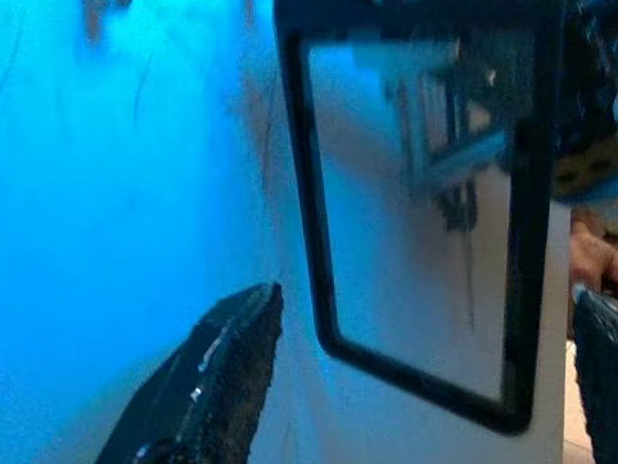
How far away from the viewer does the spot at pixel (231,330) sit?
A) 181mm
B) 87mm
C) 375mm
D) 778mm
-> B
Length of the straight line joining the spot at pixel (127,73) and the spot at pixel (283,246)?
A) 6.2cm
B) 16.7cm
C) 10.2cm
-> A
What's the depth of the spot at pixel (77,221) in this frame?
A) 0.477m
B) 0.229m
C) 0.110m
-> C
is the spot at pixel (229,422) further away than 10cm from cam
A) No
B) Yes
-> A
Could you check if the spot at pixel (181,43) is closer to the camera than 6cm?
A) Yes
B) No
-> B
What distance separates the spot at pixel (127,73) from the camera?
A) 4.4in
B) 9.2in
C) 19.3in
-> A
